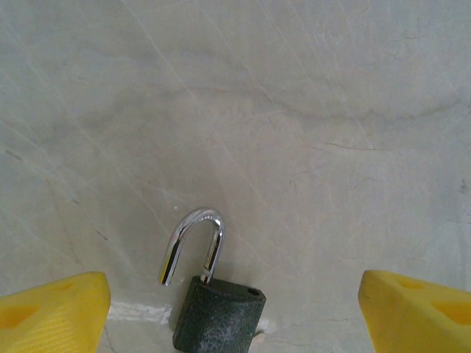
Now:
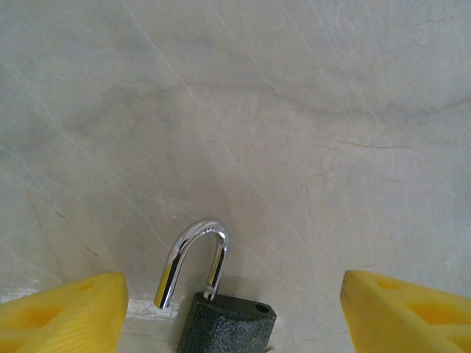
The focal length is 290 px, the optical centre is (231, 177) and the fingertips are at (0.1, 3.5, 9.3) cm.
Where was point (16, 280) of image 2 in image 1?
[34, 259]
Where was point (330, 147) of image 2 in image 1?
[317, 148]
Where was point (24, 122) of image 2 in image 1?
[48, 119]
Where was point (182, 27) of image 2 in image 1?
[187, 39]
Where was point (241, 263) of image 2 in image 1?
[234, 250]
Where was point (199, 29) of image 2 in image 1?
[201, 41]
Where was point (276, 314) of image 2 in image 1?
[266, 297]
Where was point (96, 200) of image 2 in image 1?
[107, 189]
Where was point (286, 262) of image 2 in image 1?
[276, 252]
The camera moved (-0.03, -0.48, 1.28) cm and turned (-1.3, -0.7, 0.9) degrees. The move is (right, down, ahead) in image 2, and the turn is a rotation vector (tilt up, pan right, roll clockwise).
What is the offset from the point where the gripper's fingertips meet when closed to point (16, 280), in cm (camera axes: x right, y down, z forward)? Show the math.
In image 1: (34, 259)
Lens distortion: small
Corrected for the turn = (34, 259) rotated by (1.3, 0.7, -0.9) degrees = (42, 254)
Parallax in x = 42 - 16 = 26 px
Pixels from centre = 42 - 231 = -189 px
Depth = (focal length × move right - pixels from centre × move ahead) / parallax = (290 × (-0.03) - (-189) × 1.28) / 26 = (-8.7 - (-241.92)) / 26 = 233.22 / 26 = 9.0 cm
Right of the camera = (x - centre x) × depth / focal length = (16 - 231) × 9.0 / 290 = -6.7 cm
Down from the camera = (y - centre y) × depth / focal length = (280 - 177) × 9.0 / 290 = 3.2 cm
From the fingertips = (right, down, depth) - fingertips = (-6.7, 3.2, 9.0) - (0.1, 3.5, 9.3) = (-6.8, -0.3, -0.3) cm
Would closing now pinch that exact spot? no
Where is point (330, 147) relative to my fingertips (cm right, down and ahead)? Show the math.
In image 1: (317, 148)
Lens distortion: small
Corrected for the turn = (317, 148) rotated by (1.3, 0.7, -0.9) degrees = (321, 140)
Parallax in x = 321 - 330 = -9 px, too small to triangulate
Estimated depth ≈ 11.8 cm
Right of the camera = (x - centre x) × depth / focal length = (330 - 231) × 11.8 / 290 = 4.0 cm
Down from the camera = (y - centre y) × depth / focal length = (147 - 177) × 11.8 / 290 = -1.2 cm
From the fingertips = (right, down, depth) - fingertips = (4.0, -1.2, 11.8) - (0.1, 3.5, 9.3) = (3.9, -4.7, 2.5) cm
Would closing now pinch that exact spot? no
